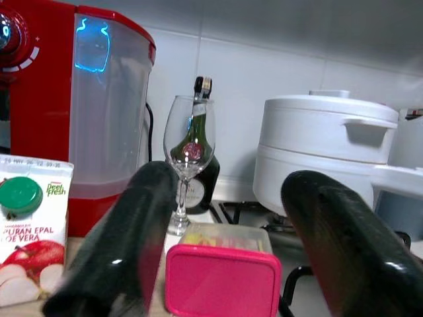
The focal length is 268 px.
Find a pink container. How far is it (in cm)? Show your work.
Location: (222, 277)
Endpoints: (165, 269), (281, 269)
Apparent span = 281 - 165 = 116 px
Actual span ≈ 9.1 cm
Depth = focal length × actual span / apparent span = 268 × 9.1 / 116 = 21.0 cm
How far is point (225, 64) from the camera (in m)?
0.563
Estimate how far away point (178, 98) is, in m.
0.384
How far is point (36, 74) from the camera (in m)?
0.293
